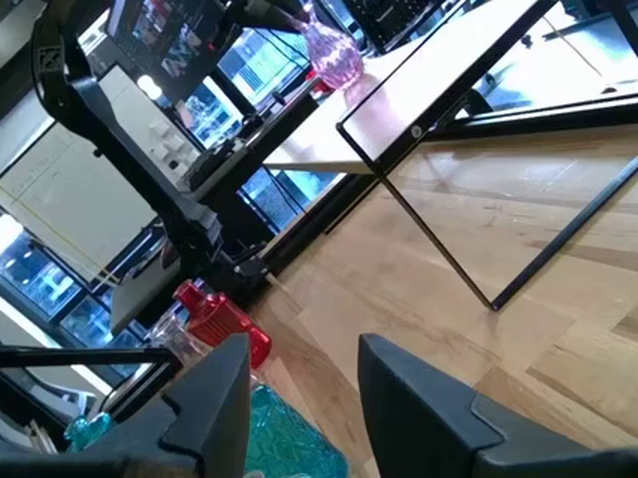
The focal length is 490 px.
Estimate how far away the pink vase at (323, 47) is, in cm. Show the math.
Actual span ≈ 5.1 cm
Opposite edges: (310, 54), (347, 35)
Span in pixels = √((347 − 310)² + (54 − 35)²) = 42 px
Distance from the camera = focal length × actual span / span in pixels = 490 × 5.1 / 42 = 59.5 cm
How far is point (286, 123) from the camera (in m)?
1.168
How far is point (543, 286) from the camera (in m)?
0.341
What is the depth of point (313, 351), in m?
0.511
